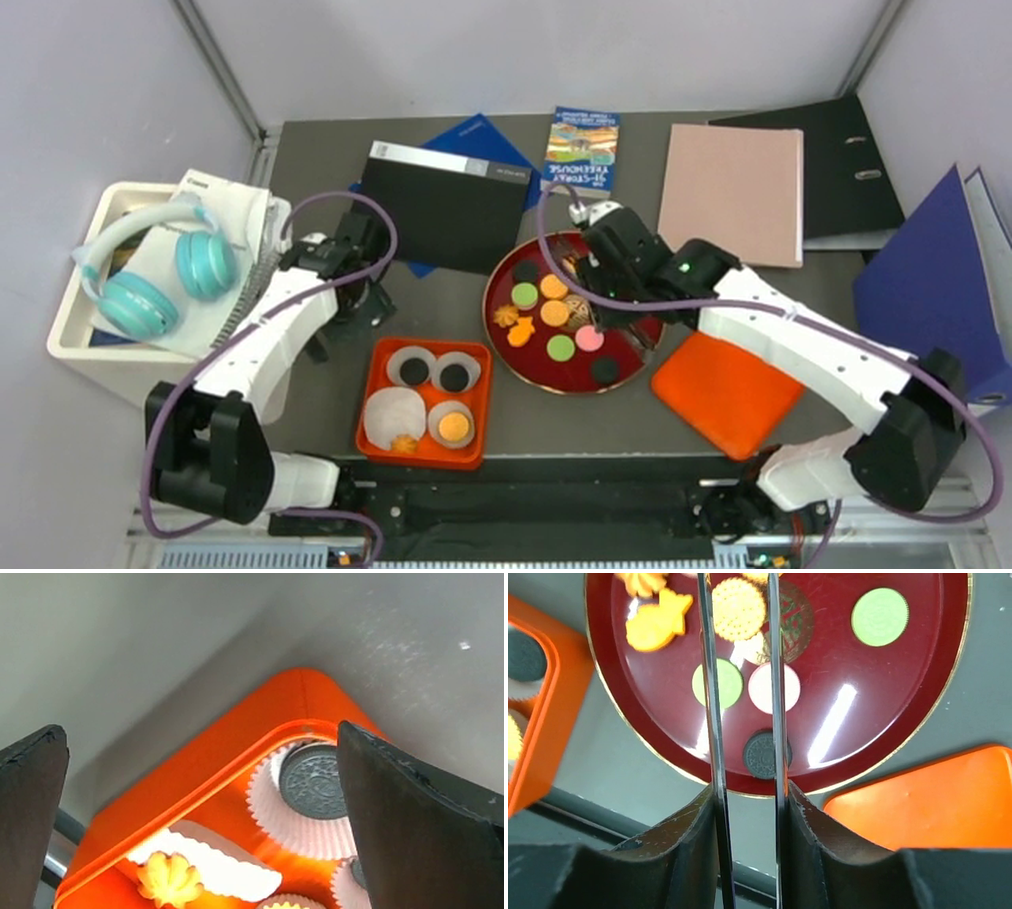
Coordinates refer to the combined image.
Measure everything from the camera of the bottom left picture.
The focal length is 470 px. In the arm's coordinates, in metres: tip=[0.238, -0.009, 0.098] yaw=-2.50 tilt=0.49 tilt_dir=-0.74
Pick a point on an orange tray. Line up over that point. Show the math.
Orange tray: pixel (190, 776)
Going straight down, the gripper lands at: (219, 647)
Gap right in the picture ≈ -0.010 m
Gap up in the picture ≈ -0.050 m
Picture right, in the arm's axes = (cos(yaw), sin(yaw)) = (cos(-2.50), sin(-2.50)) = (-0.801, -0.598)
Picture up, in the arm's axes = (-sin(yaw), cos(yaw)) = (0.598, -0.801)
Move = gap right · picture right + gap up · picture up = -0.010 · (-0.801, -0.598) + (-0.050) · (0.598, -0.801) = (-0.022, 0.046) m
Target = tip + move = (0.238, -0.009) + (-0.022, 0.046) = (0.216, 0.037) m
Length of the move = √((-0.022)² + 0.046²) = 0.051 m
Lined up to begin with (within 0.02 m)? 0.051 ≥ 0.02, so no
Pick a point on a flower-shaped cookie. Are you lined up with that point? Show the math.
Flower-shaped cookie: pixel (169, 882)
Going straight down, the gripper lands at: (219, 647)
Gap right in the picture ≈ -0.028 m
Gap up in the picture ≈ -0.146 m
Picture right, in the arm's axes = (cos(yaw), sin(yaw)) = (cos(-2.50), sin(-2.50)) = (-0.801, -0.598)
Picture up, in the arm's axes = (-sin(yaw), cos(yaw)) = (0.598, -0.801)
Move = gap right · picture right + gap up · picture up = -0.028 · (-0.801, -0.598) + (-0.146) · (0.598, -0.801) = (-0.065, 0.134) m
Target = tip + move = (0.238, -0.009) + (-0.065, 0.134) = (0.173, 0.125) m
Length of the move = √((-0.065)² + 0.134²) = 0.149 m
Lined up (within 0.02 m)? 0.149 ≥ 0.02, so no
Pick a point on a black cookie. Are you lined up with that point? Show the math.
Black cookie: pixel (316, 785)
Going straight down, the gripper lands at: (219, 647)
Gap right in the picture ≈ 0.051 m
Gap up in the picture ≈ -0.068 m
Picture right, in the arm's axes = (cos(yaw), sin(yaw)) = (cos(-2.50), sin(-2.50)) = (-0.801, -0.598)
Picture up, in the arm's axes = (-sin(yaw), cos(yaw)) = (0.598, -0.801)
Move = gap right · picture right + gap up · picture up = 0.051 · (-0.801, -0.598) + (-0.068) · (0.598, -0.801) = (-0.082, 0.024) m
Target = tip + move = (0.238, -0.009) + (-0.082, 0.024) = (0.156, 0.015) m
Length of the move = √((-0.082)² + 0.024²) = 0.085 m
Lined up (within 0.02 m)? 0.085 ≥ 0.02, so no
